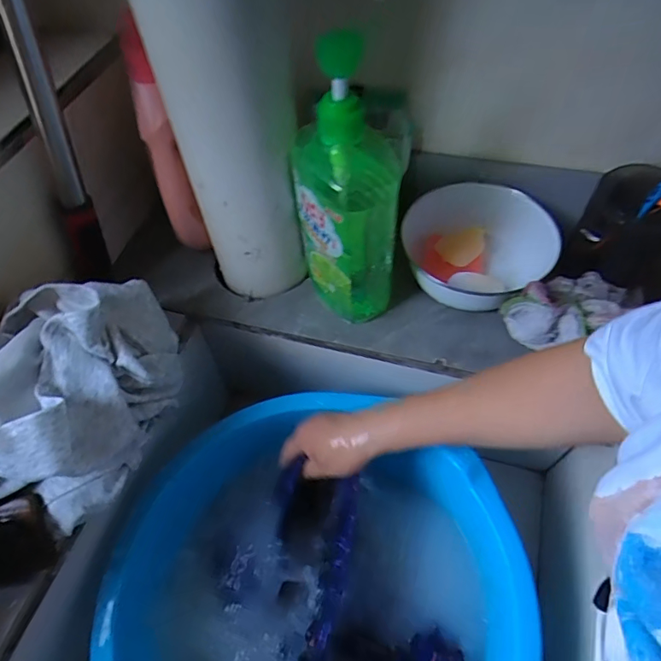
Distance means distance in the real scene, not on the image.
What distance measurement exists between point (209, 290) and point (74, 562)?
1.292 ft

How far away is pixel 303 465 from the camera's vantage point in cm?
48.1

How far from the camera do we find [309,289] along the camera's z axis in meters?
0.55

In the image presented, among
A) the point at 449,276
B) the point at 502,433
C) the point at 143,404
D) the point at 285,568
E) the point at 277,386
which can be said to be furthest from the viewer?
the point at 277,386

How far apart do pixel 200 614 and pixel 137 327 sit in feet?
0.95

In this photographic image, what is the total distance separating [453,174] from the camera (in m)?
0.56

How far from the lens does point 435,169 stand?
55.9cm

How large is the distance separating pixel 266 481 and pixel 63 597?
311 mm

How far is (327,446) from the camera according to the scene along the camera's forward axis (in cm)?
45.3

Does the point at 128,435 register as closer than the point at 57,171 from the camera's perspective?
Yes

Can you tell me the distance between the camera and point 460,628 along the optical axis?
0.45 meters

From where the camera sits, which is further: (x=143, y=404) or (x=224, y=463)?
(x=224, y=463)

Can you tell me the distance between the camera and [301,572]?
0.49m

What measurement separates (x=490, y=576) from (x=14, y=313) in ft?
1.64

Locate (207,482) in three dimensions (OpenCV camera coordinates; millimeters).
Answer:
(-131, 162, 511)

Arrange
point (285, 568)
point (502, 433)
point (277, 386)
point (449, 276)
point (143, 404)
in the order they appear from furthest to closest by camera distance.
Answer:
point (277, 386), point (449, 276), point (285, 568), point (143, 404), point (502, 433)

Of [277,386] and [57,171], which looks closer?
[57,171]

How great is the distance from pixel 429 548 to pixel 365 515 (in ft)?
0.24

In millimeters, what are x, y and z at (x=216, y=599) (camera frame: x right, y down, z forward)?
(-115, 271, 480)

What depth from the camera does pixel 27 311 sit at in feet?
1.36

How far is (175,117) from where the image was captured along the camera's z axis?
38.6 cm

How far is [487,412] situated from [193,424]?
454 mm

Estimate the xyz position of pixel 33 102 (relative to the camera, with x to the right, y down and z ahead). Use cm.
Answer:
(-24.5, -18.8, 39.3)
